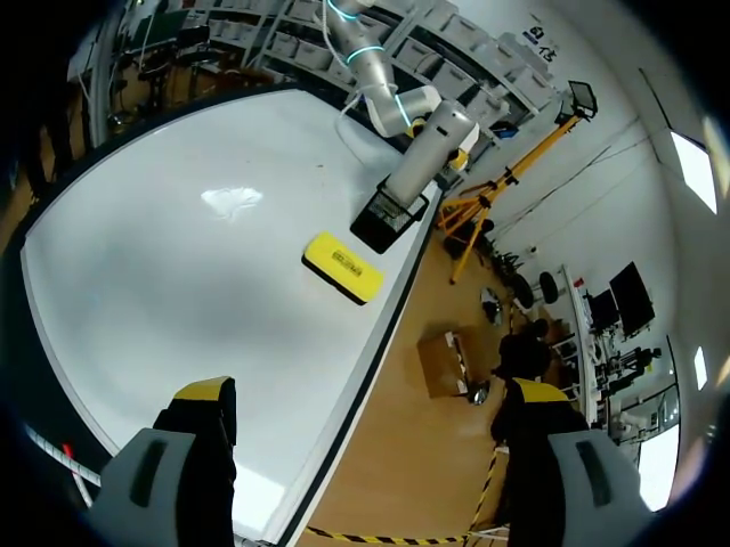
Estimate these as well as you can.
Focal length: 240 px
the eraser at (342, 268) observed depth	31.4 centimeters.
